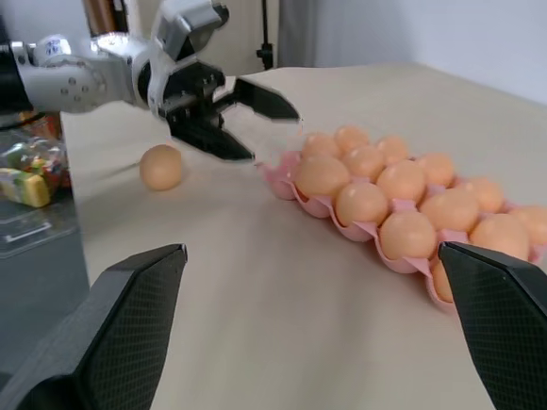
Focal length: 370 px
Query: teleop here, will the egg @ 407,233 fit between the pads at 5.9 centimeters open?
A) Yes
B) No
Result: A)
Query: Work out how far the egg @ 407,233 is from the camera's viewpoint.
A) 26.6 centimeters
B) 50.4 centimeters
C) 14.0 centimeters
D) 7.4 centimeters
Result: A)
